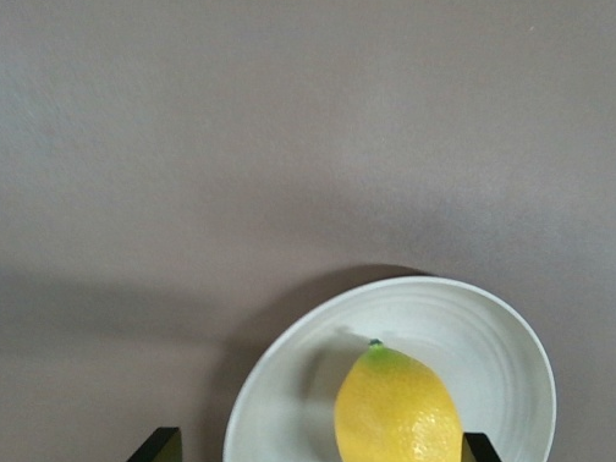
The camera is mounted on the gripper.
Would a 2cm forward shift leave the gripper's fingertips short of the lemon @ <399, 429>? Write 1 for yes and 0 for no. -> 1
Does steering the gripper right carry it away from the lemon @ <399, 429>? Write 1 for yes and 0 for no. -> 0
